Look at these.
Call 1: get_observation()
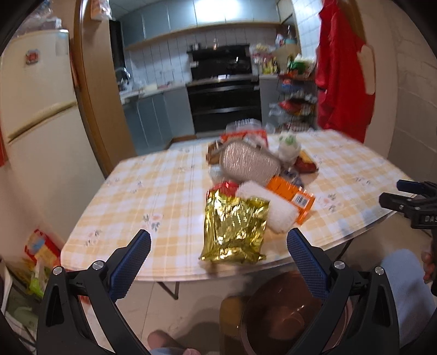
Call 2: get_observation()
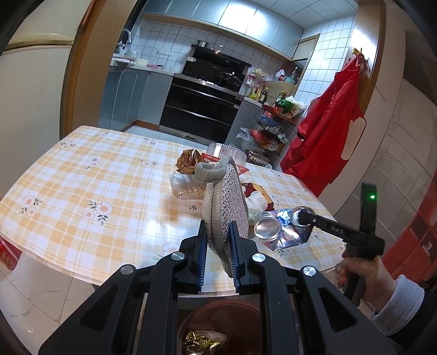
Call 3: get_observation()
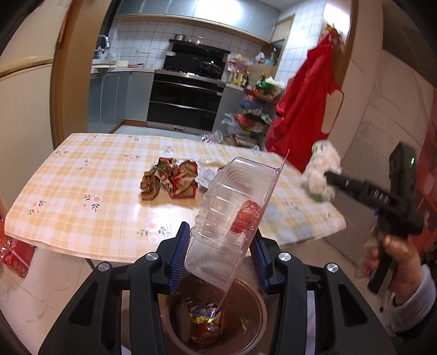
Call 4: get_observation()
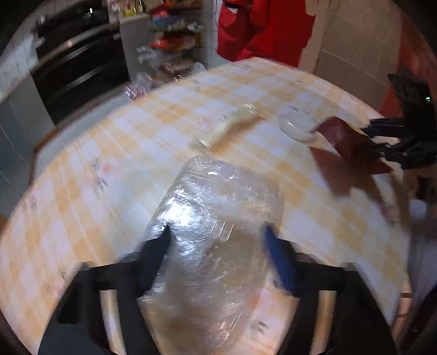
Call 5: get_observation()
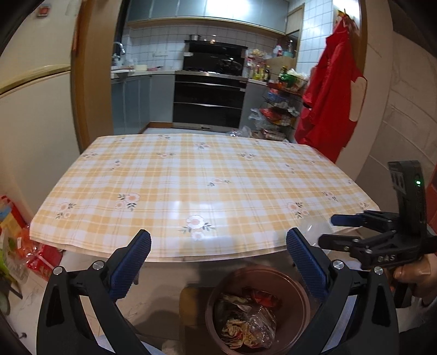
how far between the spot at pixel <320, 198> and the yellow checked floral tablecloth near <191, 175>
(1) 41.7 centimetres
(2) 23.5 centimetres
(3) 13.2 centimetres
1
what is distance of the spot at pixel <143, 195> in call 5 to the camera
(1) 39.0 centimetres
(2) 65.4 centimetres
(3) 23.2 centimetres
1
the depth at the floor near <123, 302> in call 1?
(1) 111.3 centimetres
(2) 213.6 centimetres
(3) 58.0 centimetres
3
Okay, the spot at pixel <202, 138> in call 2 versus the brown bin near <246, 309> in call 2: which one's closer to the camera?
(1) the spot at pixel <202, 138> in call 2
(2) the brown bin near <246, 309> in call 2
2
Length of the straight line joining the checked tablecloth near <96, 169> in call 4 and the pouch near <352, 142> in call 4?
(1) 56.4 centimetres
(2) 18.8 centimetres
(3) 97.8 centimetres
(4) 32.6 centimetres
4
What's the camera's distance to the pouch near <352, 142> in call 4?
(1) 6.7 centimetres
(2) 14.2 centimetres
2
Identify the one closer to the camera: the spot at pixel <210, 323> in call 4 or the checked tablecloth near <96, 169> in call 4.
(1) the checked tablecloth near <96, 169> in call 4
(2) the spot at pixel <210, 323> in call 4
2
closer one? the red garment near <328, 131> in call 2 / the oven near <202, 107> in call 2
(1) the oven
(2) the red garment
2
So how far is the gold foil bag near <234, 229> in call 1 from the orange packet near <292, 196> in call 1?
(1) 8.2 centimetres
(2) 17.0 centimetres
2
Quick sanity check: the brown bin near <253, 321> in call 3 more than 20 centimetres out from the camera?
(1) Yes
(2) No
1
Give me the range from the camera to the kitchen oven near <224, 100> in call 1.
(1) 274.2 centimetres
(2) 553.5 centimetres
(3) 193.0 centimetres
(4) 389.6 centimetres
3
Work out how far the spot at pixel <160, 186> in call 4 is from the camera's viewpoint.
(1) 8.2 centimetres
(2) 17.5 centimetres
2
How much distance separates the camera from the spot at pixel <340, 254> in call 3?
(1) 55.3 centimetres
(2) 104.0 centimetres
2
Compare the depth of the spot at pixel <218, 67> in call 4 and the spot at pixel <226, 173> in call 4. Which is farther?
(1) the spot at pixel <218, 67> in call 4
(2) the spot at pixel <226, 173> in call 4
1
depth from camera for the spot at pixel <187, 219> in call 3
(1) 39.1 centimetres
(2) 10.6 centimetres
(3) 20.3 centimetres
1
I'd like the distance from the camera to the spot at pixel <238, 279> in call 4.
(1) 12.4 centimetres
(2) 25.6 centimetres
1
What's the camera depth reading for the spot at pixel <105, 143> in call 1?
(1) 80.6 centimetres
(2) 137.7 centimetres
1
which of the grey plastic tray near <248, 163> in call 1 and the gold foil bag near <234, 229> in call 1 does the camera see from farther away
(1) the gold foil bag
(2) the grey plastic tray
2
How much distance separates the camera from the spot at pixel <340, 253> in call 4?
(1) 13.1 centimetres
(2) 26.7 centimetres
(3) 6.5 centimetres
1
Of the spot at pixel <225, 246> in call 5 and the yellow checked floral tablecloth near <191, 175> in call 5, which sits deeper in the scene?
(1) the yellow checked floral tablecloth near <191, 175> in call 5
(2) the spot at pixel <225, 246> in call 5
1
